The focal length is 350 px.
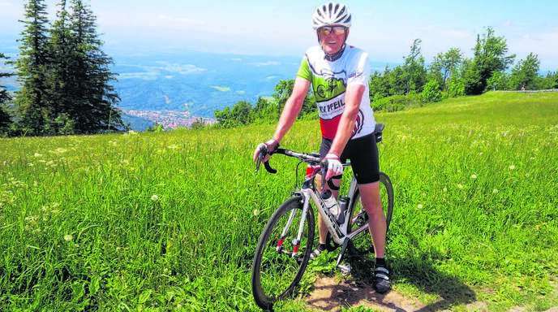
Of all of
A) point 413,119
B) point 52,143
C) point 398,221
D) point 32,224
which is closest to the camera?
point 32,224

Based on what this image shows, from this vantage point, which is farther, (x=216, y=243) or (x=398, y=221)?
(x=398, y=221)

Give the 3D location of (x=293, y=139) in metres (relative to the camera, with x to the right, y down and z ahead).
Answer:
(0.47, -0.55, 11.62)

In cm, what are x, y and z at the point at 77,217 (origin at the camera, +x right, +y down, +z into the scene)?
(-208, 63, 360)

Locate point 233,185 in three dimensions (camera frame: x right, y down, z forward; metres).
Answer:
(-0.60, 0.39, 4.58)

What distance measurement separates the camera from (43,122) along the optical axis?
47625 millimetres

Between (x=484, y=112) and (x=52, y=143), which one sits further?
(x=484, y=112)

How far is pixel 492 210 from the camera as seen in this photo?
534 cm

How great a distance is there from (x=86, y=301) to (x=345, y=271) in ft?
8.49

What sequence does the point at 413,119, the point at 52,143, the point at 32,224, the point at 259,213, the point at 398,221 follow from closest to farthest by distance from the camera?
the point at 32,224 → the point at 259,213 → the point at 398,221 → the point at 52,143 → the point at 413,119

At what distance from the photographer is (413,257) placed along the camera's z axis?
430 centimetres

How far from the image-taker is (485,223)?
16.5 ft

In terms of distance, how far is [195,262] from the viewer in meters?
3.53

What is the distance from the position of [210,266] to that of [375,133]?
7.14 ft

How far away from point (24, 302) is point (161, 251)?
3.96ft

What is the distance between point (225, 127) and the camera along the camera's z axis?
3397cm

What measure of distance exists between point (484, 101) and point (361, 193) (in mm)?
56807

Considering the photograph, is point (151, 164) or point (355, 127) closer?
point (355, 127)

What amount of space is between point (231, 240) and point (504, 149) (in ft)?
21.4

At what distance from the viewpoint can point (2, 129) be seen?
42219mm

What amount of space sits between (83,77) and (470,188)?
57.9m

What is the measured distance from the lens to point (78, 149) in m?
9.49

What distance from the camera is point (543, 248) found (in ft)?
15.1
